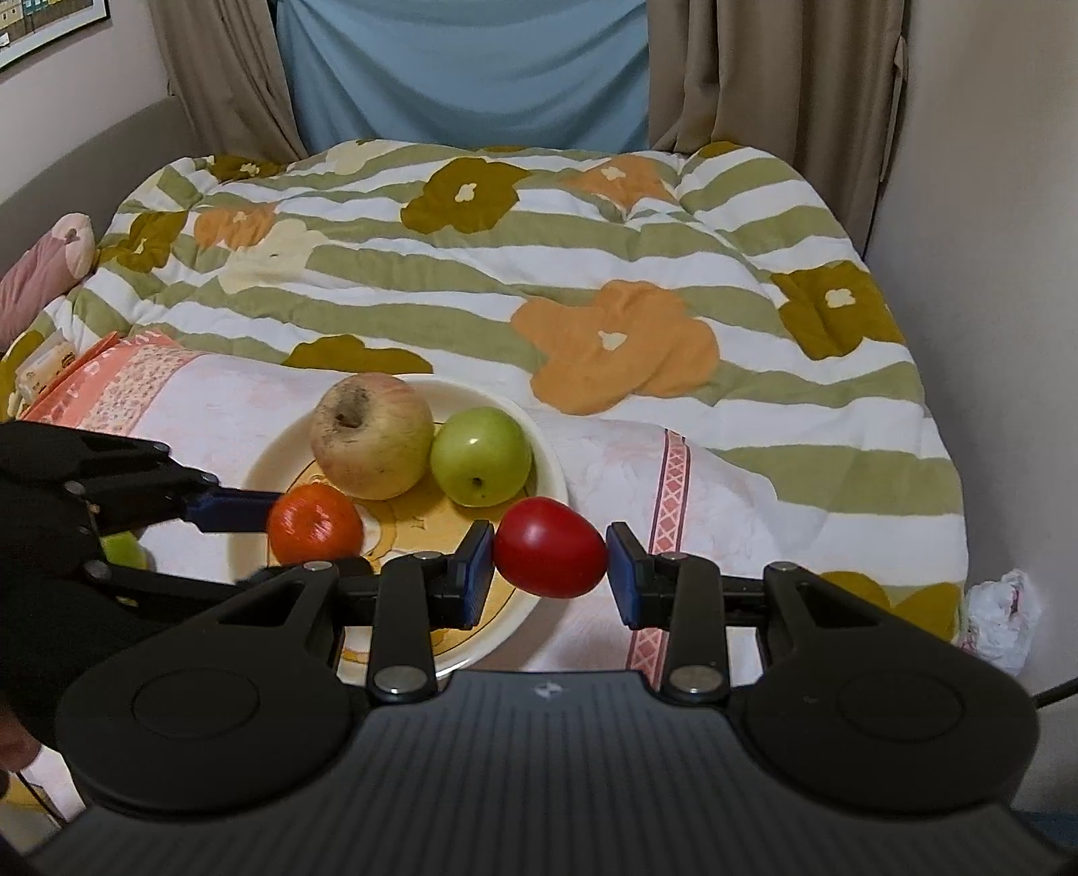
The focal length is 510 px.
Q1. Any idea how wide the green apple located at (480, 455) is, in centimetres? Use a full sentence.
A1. The width across the green apple located at (480, 455) works out to 5.6 centimetres.

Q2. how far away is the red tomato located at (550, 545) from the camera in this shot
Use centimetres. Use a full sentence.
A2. From the viewpoint of this photo, the red tomato located at (550, 545) is 13.1 centimetres away.

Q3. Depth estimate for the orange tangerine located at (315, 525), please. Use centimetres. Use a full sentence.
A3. Along the camera's viewing axis, the orange tangerine located at (315, 525) is 17.0 centimetres out.

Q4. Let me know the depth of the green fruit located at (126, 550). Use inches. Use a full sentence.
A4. The distance between the lens and the green fruit located at (126, 550) is 9.2 inches.

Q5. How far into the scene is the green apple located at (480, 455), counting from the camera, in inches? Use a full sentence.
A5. Along the camera's viewing axis, the green apple located at (480, 455) is 10.1 inches out.

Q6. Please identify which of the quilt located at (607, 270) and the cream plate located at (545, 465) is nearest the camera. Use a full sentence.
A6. Between the quilt located at (607, 270) and the cream plate located at (545, 465), the one that comes first in depth is the cream plate.

